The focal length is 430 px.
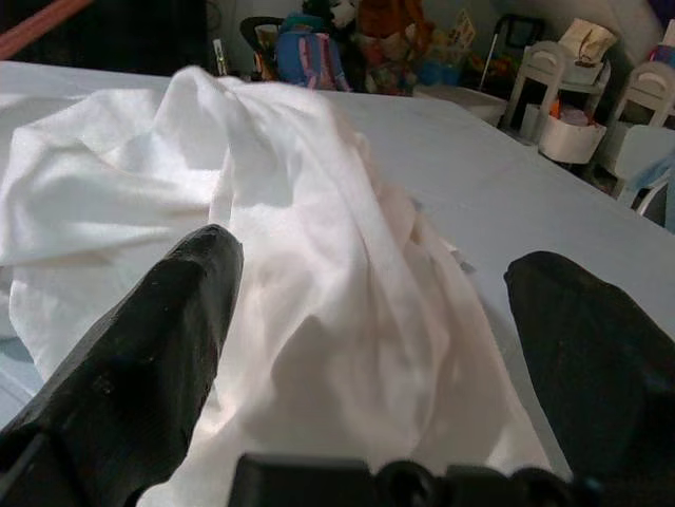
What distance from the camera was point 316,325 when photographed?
120 mm

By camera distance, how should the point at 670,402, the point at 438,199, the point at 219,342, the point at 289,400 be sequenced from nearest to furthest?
the point at 670,402 → the point at 219,342 → the point at 289,400 → the point at 438,199

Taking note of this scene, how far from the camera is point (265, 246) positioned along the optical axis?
5.86 inches

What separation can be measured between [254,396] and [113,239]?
8.8cm

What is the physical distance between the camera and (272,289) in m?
0.135

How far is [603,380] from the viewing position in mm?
68

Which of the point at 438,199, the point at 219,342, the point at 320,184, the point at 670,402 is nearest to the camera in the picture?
the point at 670,402

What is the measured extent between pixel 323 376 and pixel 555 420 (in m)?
0.060

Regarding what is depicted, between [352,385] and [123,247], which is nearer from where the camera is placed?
[352,385]

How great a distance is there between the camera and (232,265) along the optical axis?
0.092m

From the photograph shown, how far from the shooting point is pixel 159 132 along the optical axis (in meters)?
0.187

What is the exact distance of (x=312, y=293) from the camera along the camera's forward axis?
0.126m

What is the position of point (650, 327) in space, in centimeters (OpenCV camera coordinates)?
(5.1, 1.3, 6.9)

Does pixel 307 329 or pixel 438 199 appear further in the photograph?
pixel 438 199

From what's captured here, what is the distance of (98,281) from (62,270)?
1.2cm

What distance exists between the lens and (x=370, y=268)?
0.428 feet

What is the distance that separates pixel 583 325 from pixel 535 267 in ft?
0.076

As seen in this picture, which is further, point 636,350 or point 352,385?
point 352,385

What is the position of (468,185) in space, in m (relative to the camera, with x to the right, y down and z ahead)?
(0.144, -0.070, 0.465)

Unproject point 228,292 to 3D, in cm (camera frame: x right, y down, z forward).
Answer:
(-2.2, 0.9, 8.8)

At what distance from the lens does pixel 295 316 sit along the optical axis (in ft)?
0.406

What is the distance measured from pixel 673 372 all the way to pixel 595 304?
16 millimetres

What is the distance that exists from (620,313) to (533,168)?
525 millimetres
